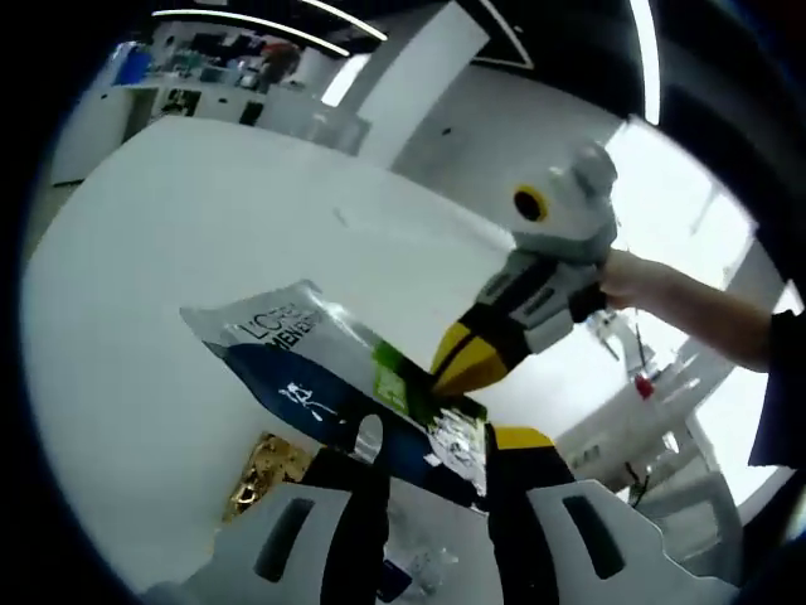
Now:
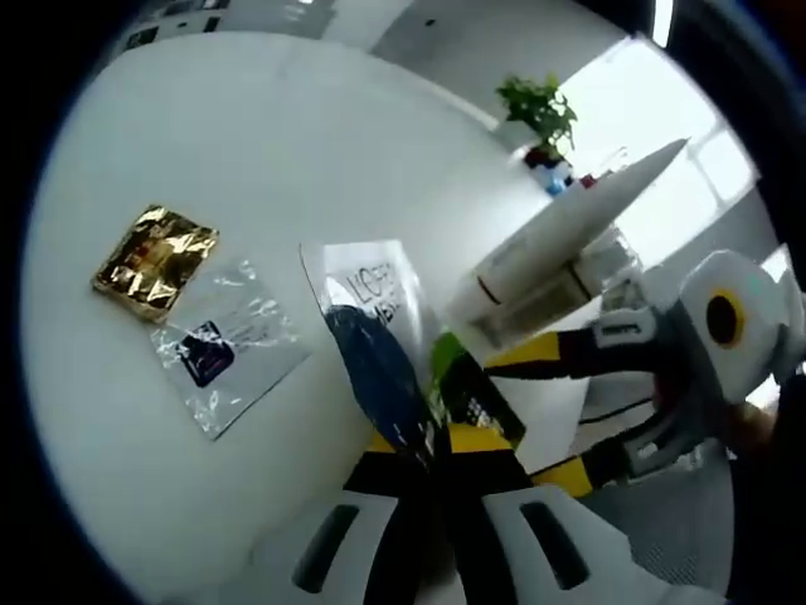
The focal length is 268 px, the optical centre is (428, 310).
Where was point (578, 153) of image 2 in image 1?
hidden
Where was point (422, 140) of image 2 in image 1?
hidden
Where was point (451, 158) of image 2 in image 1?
hidden
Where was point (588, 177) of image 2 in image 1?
[643, 379]
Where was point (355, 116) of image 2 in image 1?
[422, 286]
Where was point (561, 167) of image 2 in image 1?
hidden
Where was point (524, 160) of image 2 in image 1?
hidden
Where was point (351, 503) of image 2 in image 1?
on the gripper
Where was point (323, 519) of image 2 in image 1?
on the gripper
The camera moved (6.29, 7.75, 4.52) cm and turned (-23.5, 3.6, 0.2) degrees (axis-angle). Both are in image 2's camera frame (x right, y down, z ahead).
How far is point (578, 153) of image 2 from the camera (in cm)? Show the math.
Match in image 1: hidden, so can't triangulate
Depth ≈ 165.4 cm
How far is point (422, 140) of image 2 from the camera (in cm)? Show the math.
Match in image 1: hidden, so can't triangulate
Depth ≈ 34.0 cm
